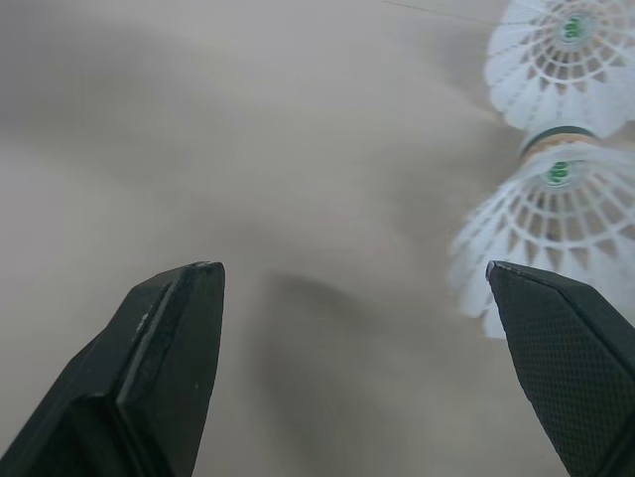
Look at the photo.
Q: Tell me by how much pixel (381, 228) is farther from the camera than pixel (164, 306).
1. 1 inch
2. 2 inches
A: 2. 2 inches
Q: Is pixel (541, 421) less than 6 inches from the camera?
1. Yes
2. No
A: 1. Yes
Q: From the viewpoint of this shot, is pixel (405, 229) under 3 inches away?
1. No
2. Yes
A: 1. No
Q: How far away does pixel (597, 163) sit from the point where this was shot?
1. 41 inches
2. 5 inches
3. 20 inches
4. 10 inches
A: 2. 5 inches
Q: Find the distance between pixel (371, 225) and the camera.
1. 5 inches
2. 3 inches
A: 1. 5 inches
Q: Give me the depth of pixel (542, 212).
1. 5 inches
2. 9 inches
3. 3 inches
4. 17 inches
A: 1. 5 inches
